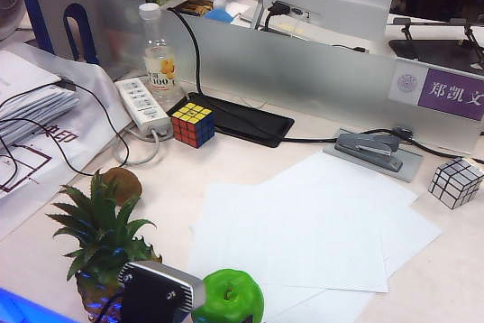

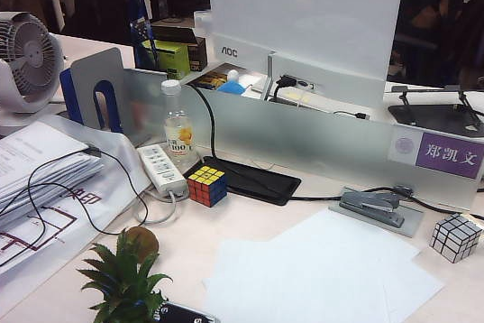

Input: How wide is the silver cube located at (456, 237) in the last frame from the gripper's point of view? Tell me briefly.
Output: Looks like 8.7 centimeters.
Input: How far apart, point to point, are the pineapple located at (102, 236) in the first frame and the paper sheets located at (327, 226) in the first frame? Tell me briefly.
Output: Roughly 37.0 centimeters in a straight line.
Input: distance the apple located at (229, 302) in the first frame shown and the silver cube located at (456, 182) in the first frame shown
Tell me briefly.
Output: Roughly 45.8 centimeters in a straight line.
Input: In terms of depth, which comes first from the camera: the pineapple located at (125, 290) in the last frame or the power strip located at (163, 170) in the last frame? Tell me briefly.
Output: The pineapple, by the look of it.
